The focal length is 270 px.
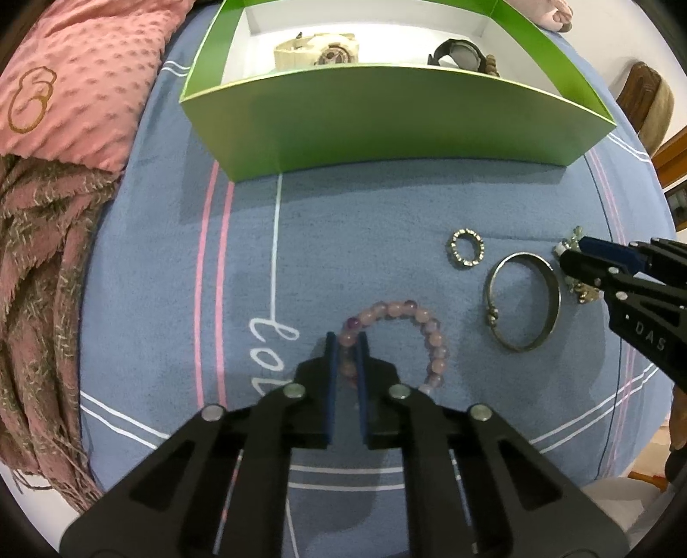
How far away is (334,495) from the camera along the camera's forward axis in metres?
0.116

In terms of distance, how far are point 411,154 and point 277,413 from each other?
150 mm

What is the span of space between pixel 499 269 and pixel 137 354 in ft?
0.761

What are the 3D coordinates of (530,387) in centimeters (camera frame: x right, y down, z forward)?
(12.0, 7.0, 12.9)

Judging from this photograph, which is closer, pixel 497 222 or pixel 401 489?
pixel 401 489

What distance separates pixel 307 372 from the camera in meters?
0.093

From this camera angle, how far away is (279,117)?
99 millimetres

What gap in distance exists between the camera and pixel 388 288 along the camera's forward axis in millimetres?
137

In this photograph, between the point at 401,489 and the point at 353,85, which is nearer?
the point at 353,85

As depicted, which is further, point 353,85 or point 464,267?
point 464,267

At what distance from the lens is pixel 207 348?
12.9 cm

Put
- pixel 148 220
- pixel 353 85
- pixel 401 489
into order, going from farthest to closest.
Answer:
pixel 148 220
pixel 401 489
pixel 353 85

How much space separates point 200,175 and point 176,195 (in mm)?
21

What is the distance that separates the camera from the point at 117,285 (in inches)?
5.20

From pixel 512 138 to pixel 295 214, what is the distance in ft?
0.476

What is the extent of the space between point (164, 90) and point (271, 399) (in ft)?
0.875

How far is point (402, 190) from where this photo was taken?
14.7cm

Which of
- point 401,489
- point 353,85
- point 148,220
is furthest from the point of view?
point 148,220

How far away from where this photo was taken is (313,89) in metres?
0.086

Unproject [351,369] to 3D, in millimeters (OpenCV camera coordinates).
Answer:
(4, 45, 126)

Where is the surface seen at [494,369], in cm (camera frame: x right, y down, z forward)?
(8.8, 5.3, 13.1)

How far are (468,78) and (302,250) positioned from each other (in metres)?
0.120

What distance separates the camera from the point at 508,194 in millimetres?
150
